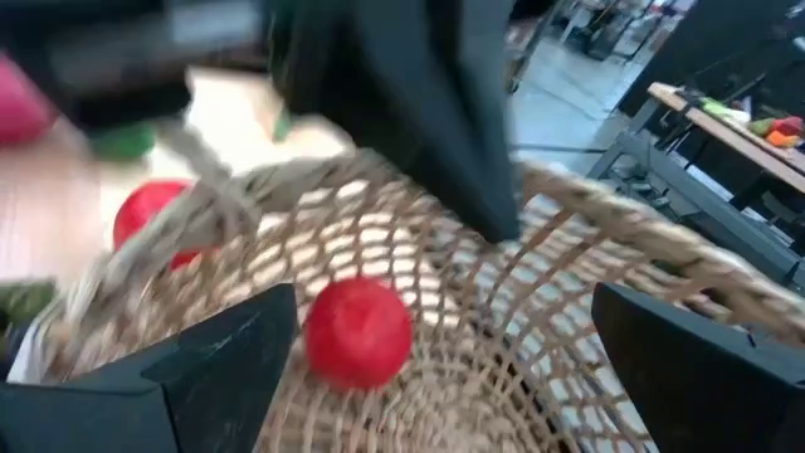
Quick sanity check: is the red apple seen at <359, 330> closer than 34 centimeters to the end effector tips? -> Yes
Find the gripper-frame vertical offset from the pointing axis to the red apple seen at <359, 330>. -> 10.0 centimeters down
